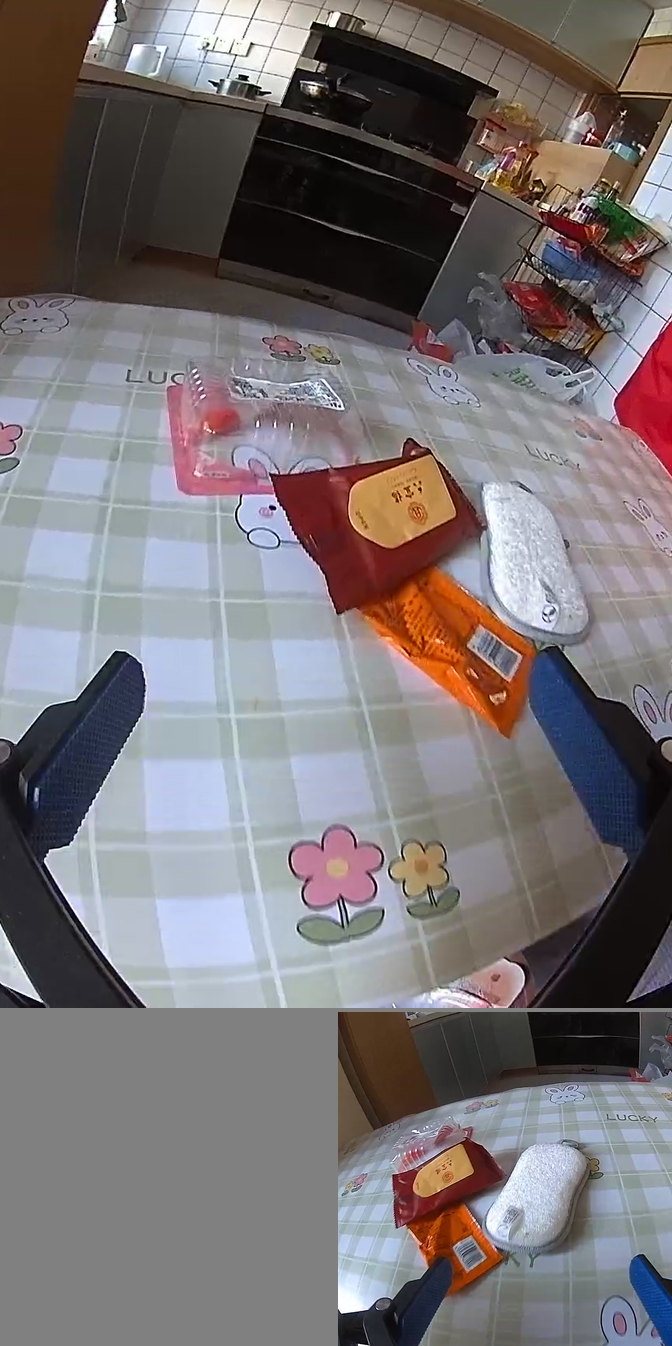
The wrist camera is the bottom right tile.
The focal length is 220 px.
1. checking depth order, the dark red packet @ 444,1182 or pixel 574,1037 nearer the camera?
dark red packet @ 444,1182
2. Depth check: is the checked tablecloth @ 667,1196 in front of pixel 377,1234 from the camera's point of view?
Yes.
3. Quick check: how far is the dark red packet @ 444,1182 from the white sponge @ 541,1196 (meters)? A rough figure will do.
0.12
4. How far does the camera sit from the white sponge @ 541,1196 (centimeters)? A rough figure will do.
22
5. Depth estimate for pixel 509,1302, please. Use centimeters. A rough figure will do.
18
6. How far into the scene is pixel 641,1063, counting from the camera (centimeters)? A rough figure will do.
140
